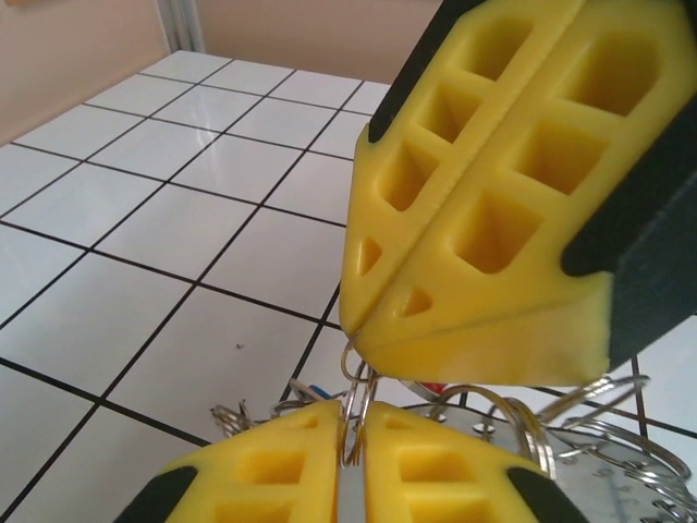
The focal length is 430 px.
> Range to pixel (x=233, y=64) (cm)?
61.2 centimeters.
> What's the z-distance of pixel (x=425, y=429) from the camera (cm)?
7.7 centimeters.
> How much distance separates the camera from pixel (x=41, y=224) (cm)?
36.0 centimeters.
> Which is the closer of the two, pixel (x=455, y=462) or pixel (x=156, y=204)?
Pixel (x=455, y=462).
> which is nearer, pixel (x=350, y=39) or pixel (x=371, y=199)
Pixel (x=371, y=199).
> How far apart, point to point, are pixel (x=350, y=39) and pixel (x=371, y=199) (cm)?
61.1 centimeters.
